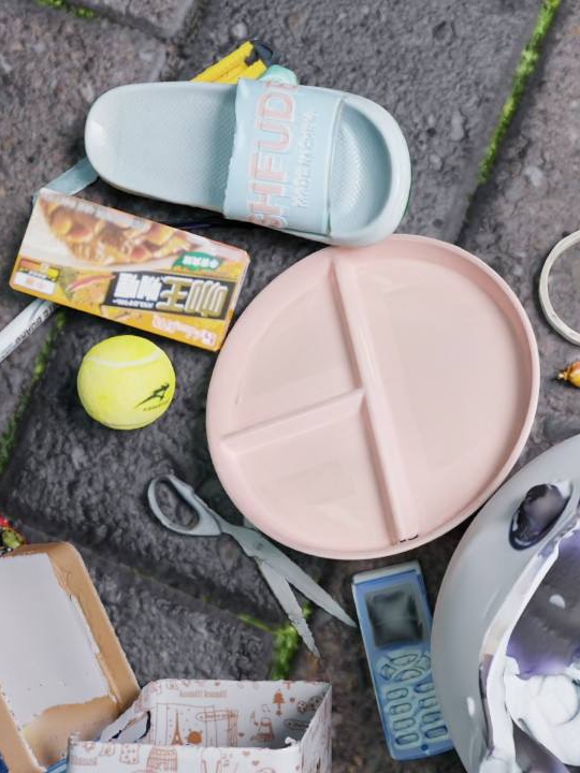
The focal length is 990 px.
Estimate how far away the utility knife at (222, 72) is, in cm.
73.3
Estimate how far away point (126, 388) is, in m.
0.650
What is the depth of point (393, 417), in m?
0.640
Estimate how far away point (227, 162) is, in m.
0.635
